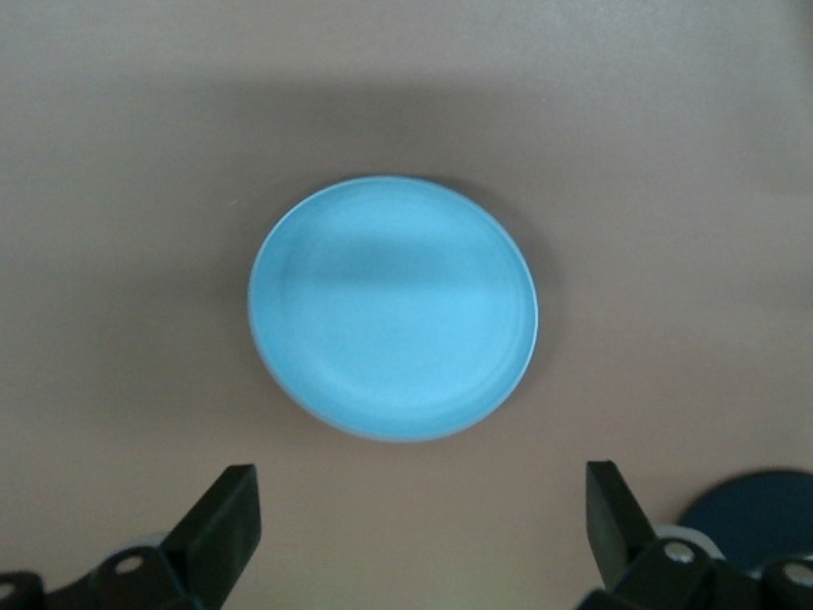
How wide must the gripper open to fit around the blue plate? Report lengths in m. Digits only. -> 0.204
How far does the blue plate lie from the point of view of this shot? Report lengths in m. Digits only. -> 0.400
